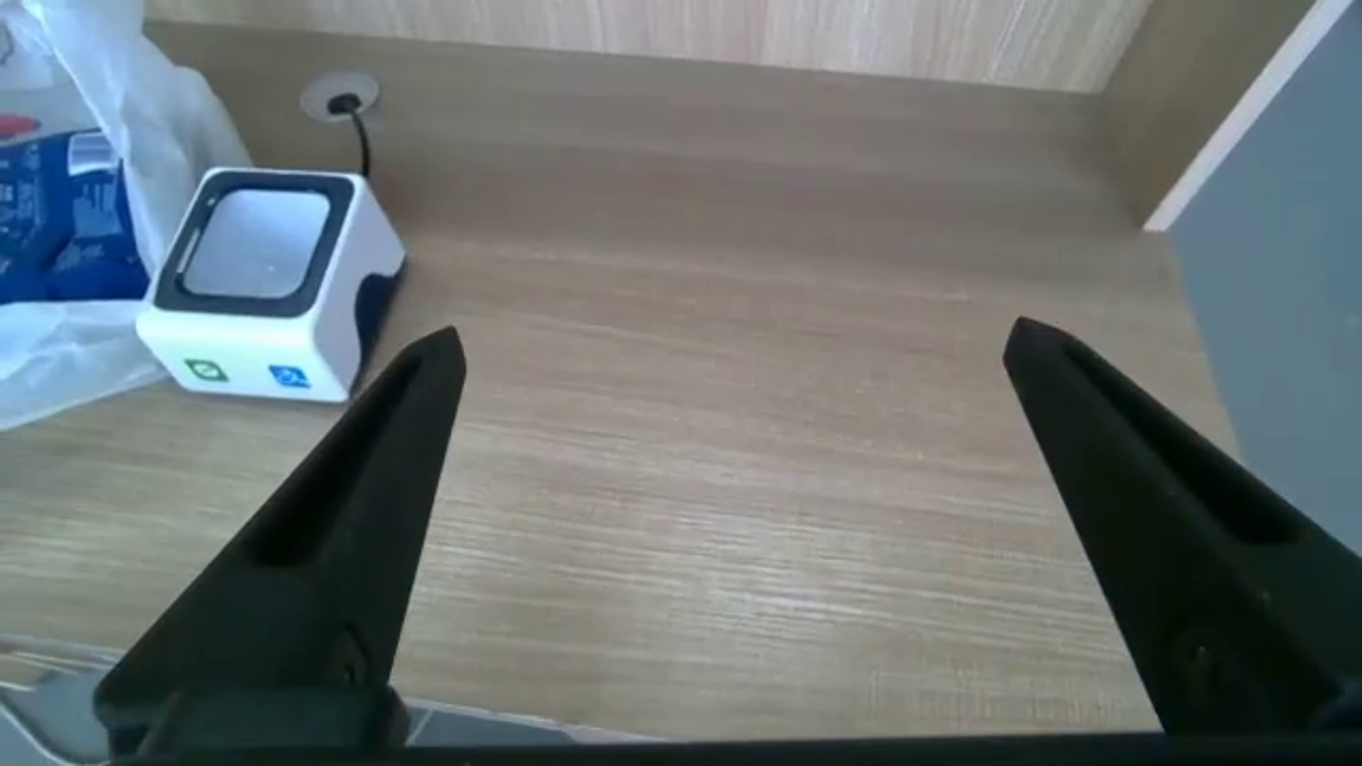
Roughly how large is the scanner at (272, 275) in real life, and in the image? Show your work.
True span ≈ 12.1 cm
Edges: (263, 394), (280, 171)
Span in pixels = sqrt((280 - 263)^2 + (394 - 171)^2) = 224 px
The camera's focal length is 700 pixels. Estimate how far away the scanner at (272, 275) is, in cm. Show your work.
Distance = focal length * true span / span in pixels = 700 * 12.1 / 224 = 37.8 cm
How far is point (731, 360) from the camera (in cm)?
40.0
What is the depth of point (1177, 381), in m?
0.399
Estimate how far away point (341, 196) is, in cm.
37.0
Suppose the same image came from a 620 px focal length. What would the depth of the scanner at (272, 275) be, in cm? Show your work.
Distance = focal length * true span / span in pixels = 620 * 12.1 / 224 = 33.5 cm
